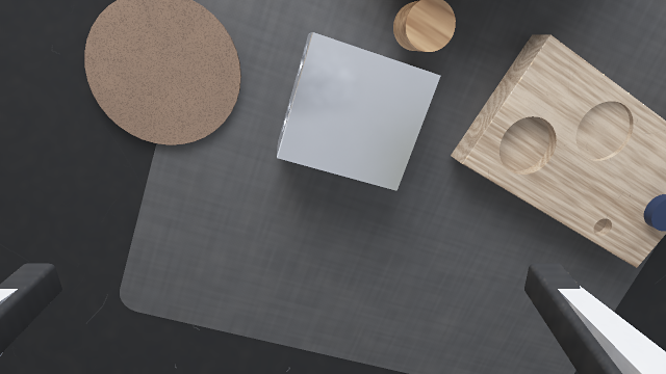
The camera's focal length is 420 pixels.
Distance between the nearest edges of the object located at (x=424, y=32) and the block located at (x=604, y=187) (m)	0.05
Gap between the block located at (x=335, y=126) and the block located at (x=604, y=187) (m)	0.04
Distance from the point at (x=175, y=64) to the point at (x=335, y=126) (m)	0.10
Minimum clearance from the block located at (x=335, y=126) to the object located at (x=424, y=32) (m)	0.01
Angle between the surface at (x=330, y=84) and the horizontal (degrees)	0
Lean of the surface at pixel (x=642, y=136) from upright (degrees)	90
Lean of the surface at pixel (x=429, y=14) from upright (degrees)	90
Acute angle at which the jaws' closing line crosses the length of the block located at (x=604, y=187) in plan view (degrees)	31
